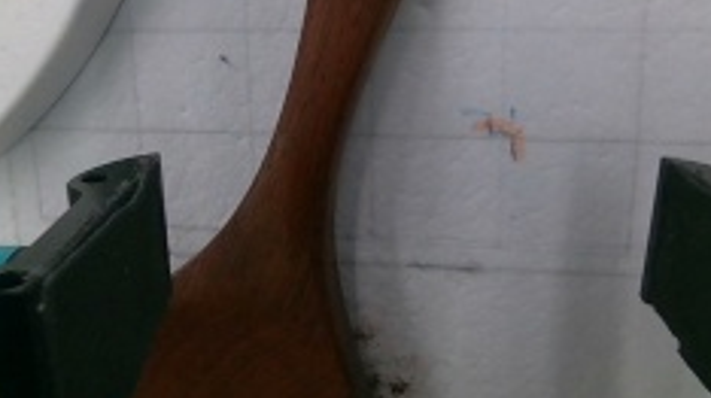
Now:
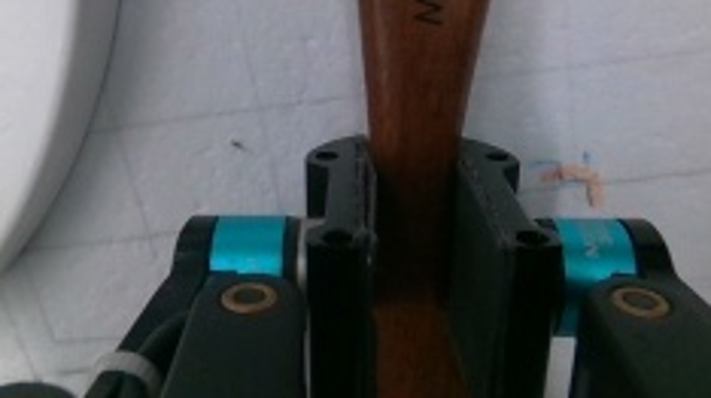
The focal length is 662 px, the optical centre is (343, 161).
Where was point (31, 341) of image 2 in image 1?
[23, 214]
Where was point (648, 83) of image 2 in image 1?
[570, 53]
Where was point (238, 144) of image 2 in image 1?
[225, 58]
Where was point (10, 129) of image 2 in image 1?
[46, 5]
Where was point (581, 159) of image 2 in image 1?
[509, 114]
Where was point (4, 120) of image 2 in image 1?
out of view
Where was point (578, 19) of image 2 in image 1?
out of view
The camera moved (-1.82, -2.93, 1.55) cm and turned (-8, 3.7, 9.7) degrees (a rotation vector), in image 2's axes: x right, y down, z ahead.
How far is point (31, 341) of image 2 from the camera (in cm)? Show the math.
Match in image 1: (23, 214)
Lens distortion: small
With the camera's turn undone = (23, 214) rotated by (8, -3.7, -9.7) degrees = (-23, 180)
Parallax in y = 180 − 341 = -161 px
Pixels from centre = 180 − 161 = 19 px
Depth = (focal length × move down − pixels from centre × move ahead) / parallax = (662 × (-2.93) − 19 × 1.55) / (-161) = (-1939.66 − 29.45) / (-161) = -1969.11 / (-161) = 12.2 cm
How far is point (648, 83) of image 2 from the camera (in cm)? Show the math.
Match in image 1: (570, 53)
Lens distortion: small
With the camera's turn undone = (570, 53) rotated by (8, -3.7, -9.7) degrees = (501, -76)
Parallax in y = -76 − 83 = -159 px
Pixels from centre = -76 − 161 = -237 px
Depth = (focal length × move down − pixels from centre × move ahead) / parallax = (662 × (-2.93) − (-237) × 1.55) / (-159) = (-1939.66 − (-367.35)) / (-159) = -1572.31 / (-159) = 9.9 cm
